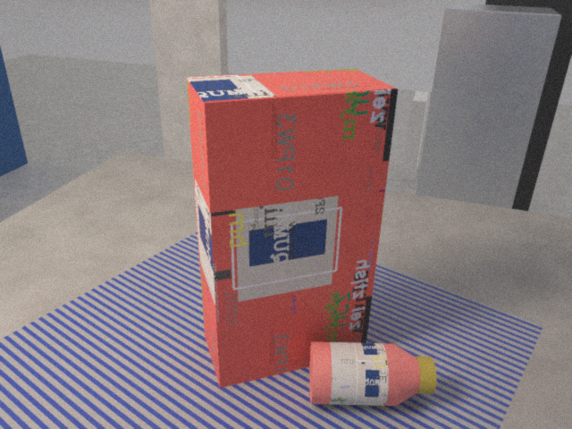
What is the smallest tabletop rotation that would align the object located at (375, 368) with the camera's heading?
90°.
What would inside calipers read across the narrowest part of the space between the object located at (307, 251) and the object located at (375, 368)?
5 millimetres.
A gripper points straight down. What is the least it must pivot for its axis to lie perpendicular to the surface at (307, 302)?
90°.
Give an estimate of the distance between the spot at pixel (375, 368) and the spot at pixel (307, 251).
108 millimetres.
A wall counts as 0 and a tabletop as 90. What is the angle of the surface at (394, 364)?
64°.
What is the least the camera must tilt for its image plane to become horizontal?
62°.
